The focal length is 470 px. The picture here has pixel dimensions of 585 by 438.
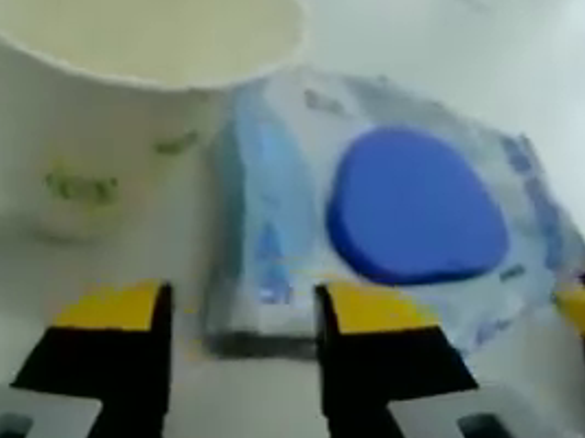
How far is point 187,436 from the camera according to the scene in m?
0.126

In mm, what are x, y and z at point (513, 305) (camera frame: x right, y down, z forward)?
(109, 49, 211)

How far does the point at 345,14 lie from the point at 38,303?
23.9 cm

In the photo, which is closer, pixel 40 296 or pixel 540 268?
pixel 40 296

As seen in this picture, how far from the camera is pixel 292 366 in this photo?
0.152 meters

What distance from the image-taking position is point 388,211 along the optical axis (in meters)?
0.188

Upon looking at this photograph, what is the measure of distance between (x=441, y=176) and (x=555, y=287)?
99 mm

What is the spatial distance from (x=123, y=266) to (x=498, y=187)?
200mm

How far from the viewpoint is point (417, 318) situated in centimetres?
10.2

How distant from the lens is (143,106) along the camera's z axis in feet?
0.246

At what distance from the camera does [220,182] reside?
16.2 centimetres

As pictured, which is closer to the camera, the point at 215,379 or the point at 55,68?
the point at 55,68

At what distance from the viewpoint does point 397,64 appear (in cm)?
27.1

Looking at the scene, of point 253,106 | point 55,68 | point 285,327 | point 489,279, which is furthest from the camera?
point 489,279

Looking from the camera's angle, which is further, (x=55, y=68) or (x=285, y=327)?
(x=285, y=327)

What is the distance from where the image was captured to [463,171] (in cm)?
22.6

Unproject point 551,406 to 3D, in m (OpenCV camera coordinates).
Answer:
(0.137, 0.109, 0.208)

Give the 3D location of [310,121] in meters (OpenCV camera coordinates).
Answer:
(0.007, -0.039, 0.187)

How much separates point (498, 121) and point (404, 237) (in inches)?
6.89

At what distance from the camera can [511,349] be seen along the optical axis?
210mm

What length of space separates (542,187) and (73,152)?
25.7cm

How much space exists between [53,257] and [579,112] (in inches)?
19.58

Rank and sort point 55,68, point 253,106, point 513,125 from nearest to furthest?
point 55,68
point 253,106
point 513,125
